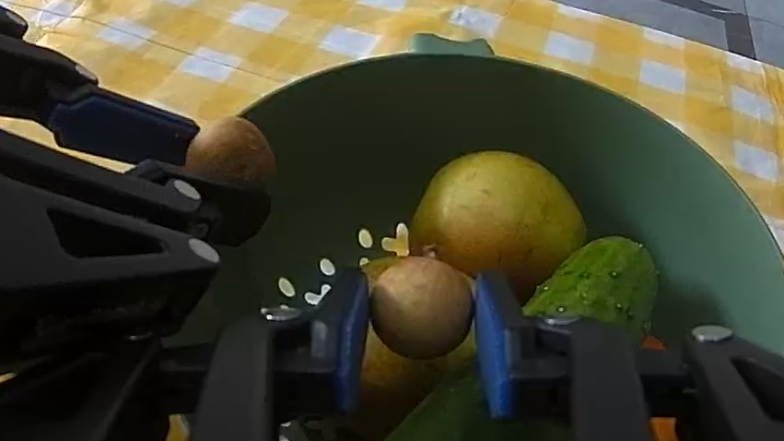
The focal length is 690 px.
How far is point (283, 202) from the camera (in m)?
0.250
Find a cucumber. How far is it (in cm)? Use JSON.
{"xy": [600, 276], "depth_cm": 19.6}
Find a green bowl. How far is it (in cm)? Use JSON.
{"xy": [710, 185], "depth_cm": 23.5}
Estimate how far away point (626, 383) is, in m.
0.077
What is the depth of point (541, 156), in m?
0.272
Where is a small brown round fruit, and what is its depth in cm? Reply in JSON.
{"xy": [232, 153], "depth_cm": 19.2}
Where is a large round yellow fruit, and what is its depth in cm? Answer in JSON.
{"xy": [497, 211], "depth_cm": 23.8}
